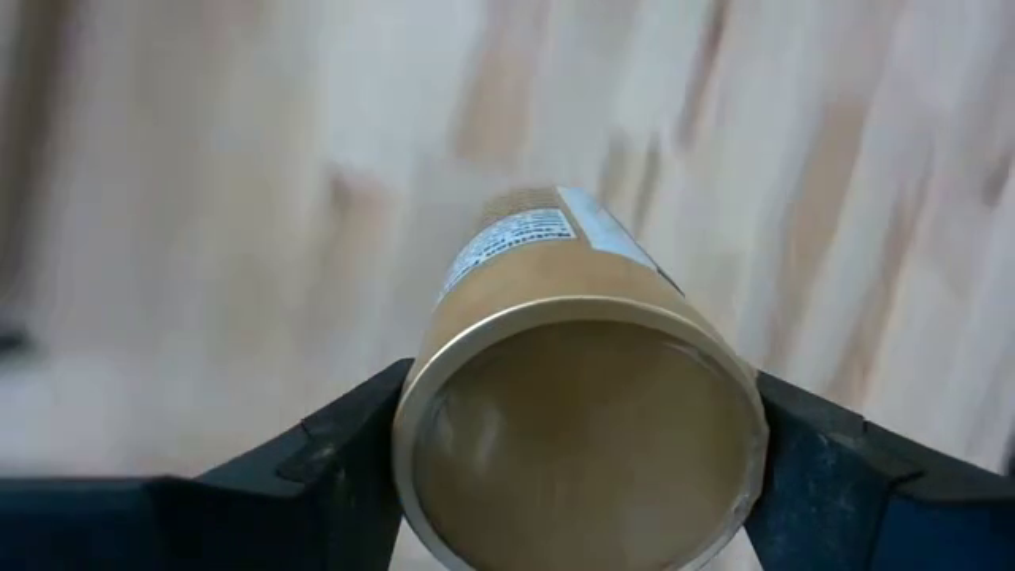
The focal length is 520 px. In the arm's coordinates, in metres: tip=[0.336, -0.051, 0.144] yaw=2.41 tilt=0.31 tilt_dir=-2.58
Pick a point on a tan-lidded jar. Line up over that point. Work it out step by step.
Tan-lidded jar: pixel (579, 436)
Spot straight below the gripper: (558, 379)
Gap right in the picture ~ -0.001 m
Gap up in the picture ~ -0.002 m
Picture right, in the arm's axes = (cos(yaw), sin(yaw)) = (cos(2.41), sin(2.41)) = (-0.744, 0.668)
Picture up, in the arm's axes = (-sin(yaw), cos(yaw)) = (-0.668, -0.744)
Move = gap right * picture right + gap up * picture up = -0.001 * (-0.744, 0.668) + (-0.002) * (-0.668, -0.744) = (0.002, 0.001) m
Target = tip + move = (0.336, -0.051) + (0.002, 0.001) = (0.338, -0.050) m
Length of the move = sqrt(0.002**2 + 0.001**2) = 0.002 m
Lined up to begin with (within 0.02 m)? 0.002 < 0.02, so yes
